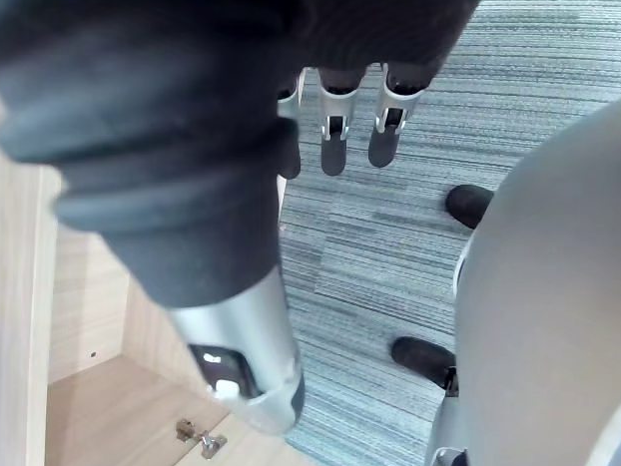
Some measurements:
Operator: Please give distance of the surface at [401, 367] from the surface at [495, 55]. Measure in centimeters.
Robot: 59.6 centimeters.
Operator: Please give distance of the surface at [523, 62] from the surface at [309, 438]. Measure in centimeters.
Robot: 85.6 centimeters.
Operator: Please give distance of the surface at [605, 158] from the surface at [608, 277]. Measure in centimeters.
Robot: 4.3 centimeters.
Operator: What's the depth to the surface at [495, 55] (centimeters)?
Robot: 53.9 centimeters.
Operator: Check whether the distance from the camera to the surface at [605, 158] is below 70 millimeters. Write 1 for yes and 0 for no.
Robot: 0
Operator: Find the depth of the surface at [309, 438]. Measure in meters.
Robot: 0.685 meters.
